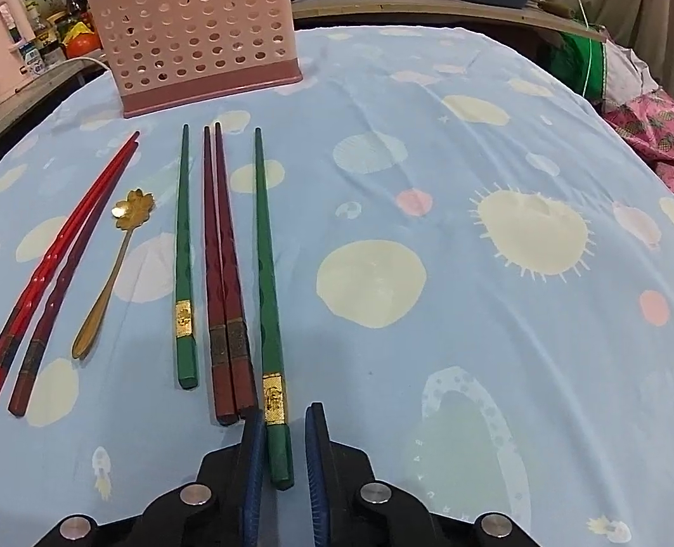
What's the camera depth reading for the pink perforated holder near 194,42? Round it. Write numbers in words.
thirty centimetres
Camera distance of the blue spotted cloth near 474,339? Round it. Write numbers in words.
fourteen centimetres
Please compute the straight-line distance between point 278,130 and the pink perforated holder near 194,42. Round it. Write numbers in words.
fifteen centimetres
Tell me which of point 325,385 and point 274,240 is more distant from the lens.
point 274,240
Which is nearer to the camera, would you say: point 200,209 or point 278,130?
point 200,209
